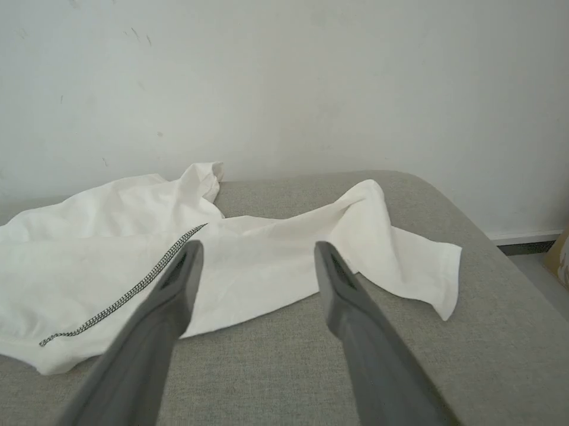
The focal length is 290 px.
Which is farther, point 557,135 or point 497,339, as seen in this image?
point 557,135

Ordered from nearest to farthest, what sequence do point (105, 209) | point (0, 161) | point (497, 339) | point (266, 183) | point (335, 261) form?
point (335, 261)
point (497, 339)
point (105, 209)
point (266, 183)
point (0, 161)

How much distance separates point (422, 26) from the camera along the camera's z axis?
1.501 feet

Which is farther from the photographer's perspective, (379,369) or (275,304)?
(275,304)

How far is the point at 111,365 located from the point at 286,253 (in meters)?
0.248

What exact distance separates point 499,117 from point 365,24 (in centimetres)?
32.0

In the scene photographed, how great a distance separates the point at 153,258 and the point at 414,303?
0.795ft

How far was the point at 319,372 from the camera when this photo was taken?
21.4 centimetres

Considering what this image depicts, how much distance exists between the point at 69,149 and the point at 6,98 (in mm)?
125

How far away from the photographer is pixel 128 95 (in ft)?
1.552

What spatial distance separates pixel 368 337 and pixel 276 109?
491 mm

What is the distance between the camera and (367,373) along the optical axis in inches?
2.66

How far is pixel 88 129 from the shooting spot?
50.2 centimetres

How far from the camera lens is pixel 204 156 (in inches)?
21.88

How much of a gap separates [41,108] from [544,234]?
1155 mm

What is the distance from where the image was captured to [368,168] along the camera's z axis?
607 millimetres

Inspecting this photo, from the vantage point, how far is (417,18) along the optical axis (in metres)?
0.450

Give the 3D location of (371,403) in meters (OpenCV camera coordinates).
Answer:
(0.019, 0.042, 0.065)

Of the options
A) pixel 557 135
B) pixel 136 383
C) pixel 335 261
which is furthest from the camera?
pixel 557 135

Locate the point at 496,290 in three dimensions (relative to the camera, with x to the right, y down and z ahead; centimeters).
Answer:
(20.0, 7.4, 28.8)

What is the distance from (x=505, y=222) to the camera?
0.745m

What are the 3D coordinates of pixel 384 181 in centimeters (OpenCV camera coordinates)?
(14.9, -4.7, 45.4)

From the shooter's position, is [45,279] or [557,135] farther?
[557,135]
